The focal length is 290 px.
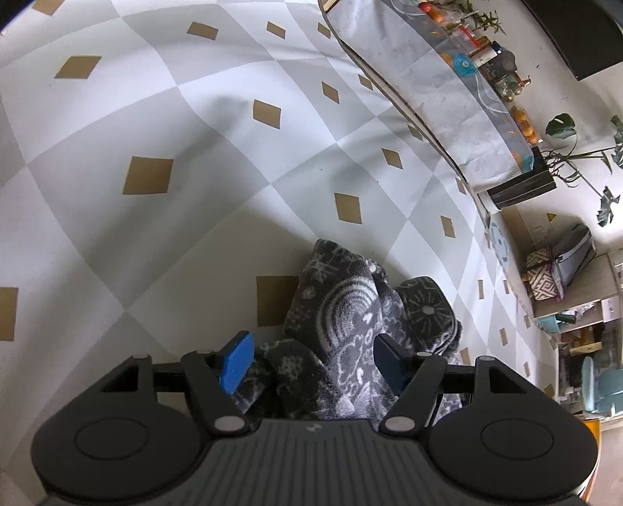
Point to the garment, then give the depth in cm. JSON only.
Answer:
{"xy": [343, 311], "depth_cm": 21.2}

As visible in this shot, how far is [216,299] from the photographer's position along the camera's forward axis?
22.0 cm

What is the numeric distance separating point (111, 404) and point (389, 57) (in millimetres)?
1505

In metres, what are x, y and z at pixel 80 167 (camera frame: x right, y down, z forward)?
(-0.207, -0.091, 0.184)

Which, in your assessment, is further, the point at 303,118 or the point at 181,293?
the point at 303,118

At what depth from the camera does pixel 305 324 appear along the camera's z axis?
0.678ft

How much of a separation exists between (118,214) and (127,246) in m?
0.032

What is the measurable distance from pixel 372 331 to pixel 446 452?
0.646 feet

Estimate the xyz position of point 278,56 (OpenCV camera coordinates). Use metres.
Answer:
(-0.058, -0.354, 0.386)

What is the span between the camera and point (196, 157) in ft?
0.853

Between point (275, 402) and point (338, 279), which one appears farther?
point (338, 279)

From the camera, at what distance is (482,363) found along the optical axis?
8.5 centimetres

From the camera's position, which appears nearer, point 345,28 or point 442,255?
point 442,255

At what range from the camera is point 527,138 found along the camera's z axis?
1.050 m

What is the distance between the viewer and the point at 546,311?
149.7 cm

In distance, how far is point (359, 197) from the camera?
0.404m

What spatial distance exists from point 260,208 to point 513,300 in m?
0.811

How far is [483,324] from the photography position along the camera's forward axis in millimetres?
542

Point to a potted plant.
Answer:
(562, 126)
